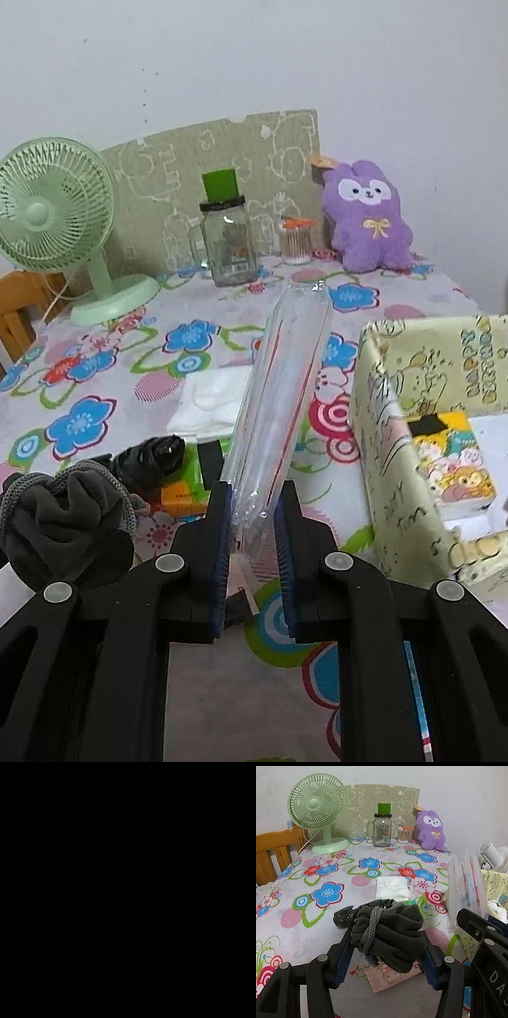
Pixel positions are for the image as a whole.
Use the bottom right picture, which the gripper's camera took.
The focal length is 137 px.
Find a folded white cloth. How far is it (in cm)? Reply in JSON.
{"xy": [393, 888], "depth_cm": 28.9}
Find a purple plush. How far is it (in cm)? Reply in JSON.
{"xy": [431, 830], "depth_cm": 52.7}
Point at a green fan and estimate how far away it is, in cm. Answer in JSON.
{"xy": [318, 808], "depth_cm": 33.6}
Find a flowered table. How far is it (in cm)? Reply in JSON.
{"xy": [299, 901], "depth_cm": 27.9}
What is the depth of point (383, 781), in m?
0.462
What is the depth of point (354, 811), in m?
0.549
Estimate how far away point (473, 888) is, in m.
0.121
